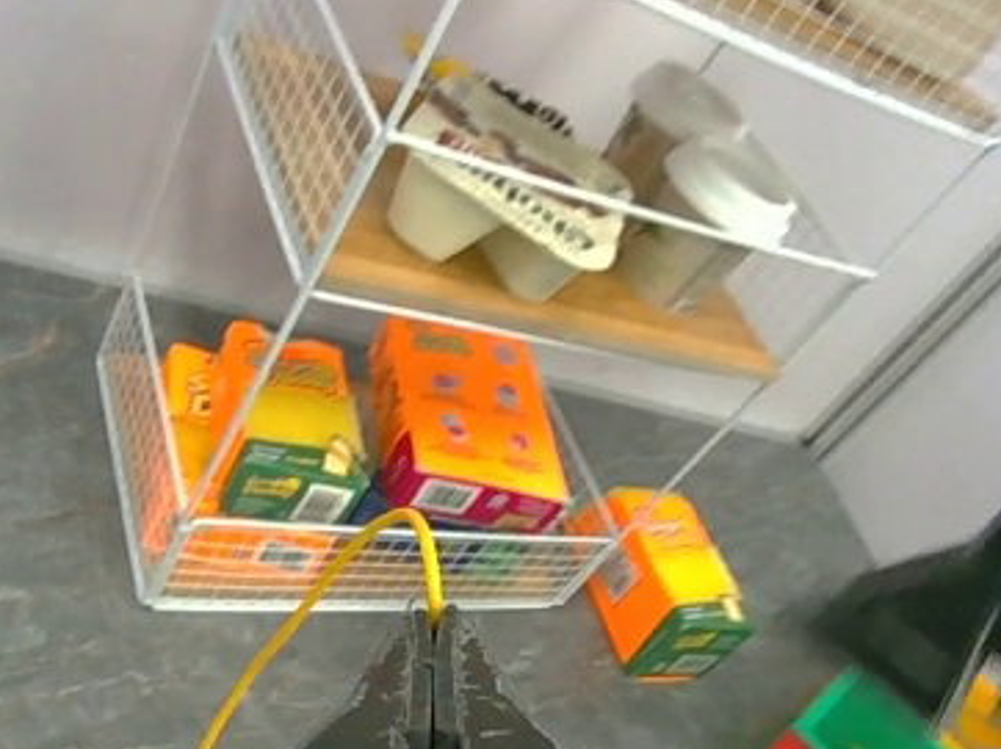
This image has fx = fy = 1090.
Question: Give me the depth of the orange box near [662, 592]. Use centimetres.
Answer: That's 73.5 centimetres.

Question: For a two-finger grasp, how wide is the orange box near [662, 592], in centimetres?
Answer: 9.3 centimetres

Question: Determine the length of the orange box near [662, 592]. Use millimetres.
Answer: close to 146 millimetres

